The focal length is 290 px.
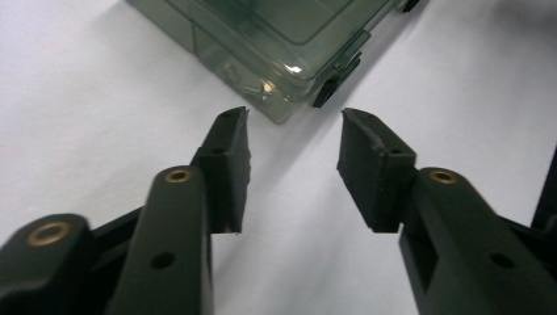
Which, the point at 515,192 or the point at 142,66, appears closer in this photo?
the point at 142,66

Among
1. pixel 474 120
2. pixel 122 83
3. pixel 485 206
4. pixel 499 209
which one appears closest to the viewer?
pixel 485 206

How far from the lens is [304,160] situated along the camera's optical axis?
0.155 meters

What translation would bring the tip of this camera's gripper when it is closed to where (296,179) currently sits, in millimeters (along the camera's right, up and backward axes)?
(5, -16, -43)

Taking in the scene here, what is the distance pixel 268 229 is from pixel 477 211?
0.092m

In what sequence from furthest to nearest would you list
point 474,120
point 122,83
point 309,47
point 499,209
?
point 474,120 → point 499,209 → point 122,83 → point 309,47

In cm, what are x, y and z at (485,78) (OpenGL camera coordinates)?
(15.3, 5.9, -21.0)

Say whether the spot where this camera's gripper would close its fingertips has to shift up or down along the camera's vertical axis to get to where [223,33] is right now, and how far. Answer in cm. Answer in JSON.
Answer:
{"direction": "up", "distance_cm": 5.0}

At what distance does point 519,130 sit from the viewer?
0.649ft

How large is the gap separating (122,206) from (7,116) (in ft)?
0.230

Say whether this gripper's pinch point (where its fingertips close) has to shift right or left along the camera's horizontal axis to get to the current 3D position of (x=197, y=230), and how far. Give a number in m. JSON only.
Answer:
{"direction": "left", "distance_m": 0.022}

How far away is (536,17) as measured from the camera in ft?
0.821

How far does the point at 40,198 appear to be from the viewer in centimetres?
12.3

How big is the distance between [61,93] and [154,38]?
5.7 cm

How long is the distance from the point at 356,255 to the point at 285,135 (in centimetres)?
7.2

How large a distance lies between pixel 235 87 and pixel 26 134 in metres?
0.101

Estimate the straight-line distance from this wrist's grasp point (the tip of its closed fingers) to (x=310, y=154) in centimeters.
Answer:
5.2

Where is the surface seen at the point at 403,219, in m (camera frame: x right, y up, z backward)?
(0.038, -0.019, -0.086)

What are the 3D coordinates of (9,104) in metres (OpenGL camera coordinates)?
(-0.128, 0.025, -0.135)

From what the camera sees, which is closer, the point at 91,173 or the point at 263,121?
the point at 91,173

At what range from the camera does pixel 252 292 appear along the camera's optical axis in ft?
0.418

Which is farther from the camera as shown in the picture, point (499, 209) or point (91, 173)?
point (499, 209)

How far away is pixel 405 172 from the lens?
0.267ft

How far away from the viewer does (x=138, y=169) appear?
0.136m

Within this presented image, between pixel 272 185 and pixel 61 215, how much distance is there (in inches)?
3.74

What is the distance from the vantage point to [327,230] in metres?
0.144

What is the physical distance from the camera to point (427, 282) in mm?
70
